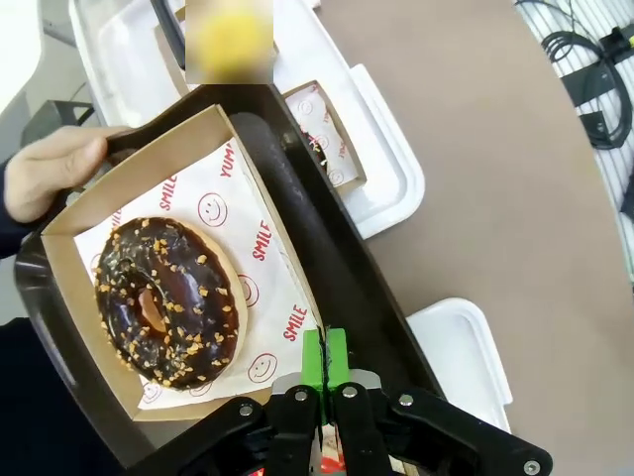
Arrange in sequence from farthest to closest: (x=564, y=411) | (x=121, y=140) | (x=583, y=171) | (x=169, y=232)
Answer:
(x=564, y=411), (x=583, y=171), (x=121, y=140), (x=169, y=232)

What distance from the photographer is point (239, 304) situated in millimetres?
159

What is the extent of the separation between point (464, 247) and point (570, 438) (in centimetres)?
39.7

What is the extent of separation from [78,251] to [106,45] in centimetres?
41.0

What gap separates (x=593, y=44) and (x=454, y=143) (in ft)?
1.506

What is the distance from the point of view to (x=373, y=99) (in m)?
0.376

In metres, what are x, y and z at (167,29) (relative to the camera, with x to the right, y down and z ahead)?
(-0.111, -0.159, 0.219)

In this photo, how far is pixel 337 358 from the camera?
4.78 inches

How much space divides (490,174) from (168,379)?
400 millimetres

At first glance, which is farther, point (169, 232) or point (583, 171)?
point (583, 171)

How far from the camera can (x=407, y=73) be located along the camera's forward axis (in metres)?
0.393

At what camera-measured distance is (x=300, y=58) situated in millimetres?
394

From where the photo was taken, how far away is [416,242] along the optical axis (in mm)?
415

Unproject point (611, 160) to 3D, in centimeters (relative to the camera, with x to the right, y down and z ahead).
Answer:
(55.7, -15.4, 49.6)

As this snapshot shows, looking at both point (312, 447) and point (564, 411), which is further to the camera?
point (564, 411)

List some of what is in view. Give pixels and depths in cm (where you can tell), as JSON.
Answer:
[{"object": "kraft paper box", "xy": [260, 179]}, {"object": "chocolate nut-sprinkled donut", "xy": [166, 302], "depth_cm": 15.1}]

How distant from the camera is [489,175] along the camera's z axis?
0.395 m

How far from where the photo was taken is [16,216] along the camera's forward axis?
0.611 feet
